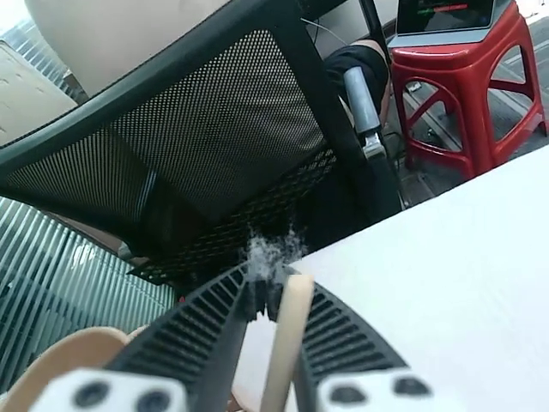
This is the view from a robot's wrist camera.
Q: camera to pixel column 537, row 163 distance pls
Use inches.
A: 11.8
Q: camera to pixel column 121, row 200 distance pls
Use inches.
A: 19.6
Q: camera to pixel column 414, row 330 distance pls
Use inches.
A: 10.8
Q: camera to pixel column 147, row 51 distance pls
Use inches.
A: 20.1
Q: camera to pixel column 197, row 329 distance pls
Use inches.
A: 3.9
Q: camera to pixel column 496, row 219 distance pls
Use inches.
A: 11.4
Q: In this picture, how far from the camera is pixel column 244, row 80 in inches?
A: 14.4
